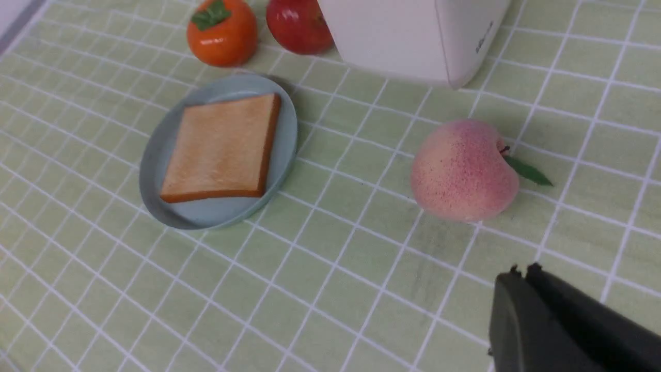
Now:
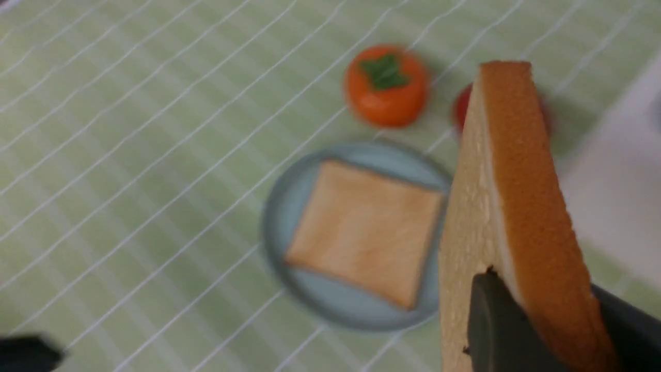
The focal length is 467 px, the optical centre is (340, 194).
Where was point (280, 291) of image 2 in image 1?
[166, 228]
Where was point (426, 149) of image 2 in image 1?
[267, 71]
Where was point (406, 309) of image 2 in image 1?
[258, 195]
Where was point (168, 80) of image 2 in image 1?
[71, 110]
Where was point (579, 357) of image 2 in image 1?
on the gripper
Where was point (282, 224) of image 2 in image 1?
[162, 173]
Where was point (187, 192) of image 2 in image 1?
[90, 182]
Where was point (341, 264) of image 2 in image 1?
[203, 178]
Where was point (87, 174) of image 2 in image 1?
[17, 201]
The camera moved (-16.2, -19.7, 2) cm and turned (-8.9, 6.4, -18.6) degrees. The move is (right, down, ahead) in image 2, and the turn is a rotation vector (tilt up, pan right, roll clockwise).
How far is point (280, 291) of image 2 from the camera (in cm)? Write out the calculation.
Same point in image 1: (166, 228)
Lens distortion: small
Without the rotation = (166, 228) rotated by (8.9, -6.4, 18.6) degrees = (113, 87)
Parallax in y = 87 − 291 = -204 px
Pixels from centre = 87 − 194 = -107 px
Depth = (focal length × move down − pixels from centre × move ahead) / parallax = (467 × (-19.7) − (-107) × 2) / (-204) = (-9199.9 − (-214)) / (-204) = -8985.9 / (-204) = 44.0 cm
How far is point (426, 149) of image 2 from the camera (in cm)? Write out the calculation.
Same point in image 1: (267, 71)
Lens distortion: small
Without the rotation = (267, 71) rotated by (8.9, -6.4, 18.6) degrees = (267, -40)
Parallax in y = -40 − 149 = -189 px
Pixels from centre = -40 − 194 = -234 px
Depth = (focal length × move down − pixels from centre × move ahead) / parallax = (467 × (-19.7) − (-234) × 2) / (-189) = (-9199.9 − (-468)) / (-189) = -8731.9 / (-189) = 46.2 cm
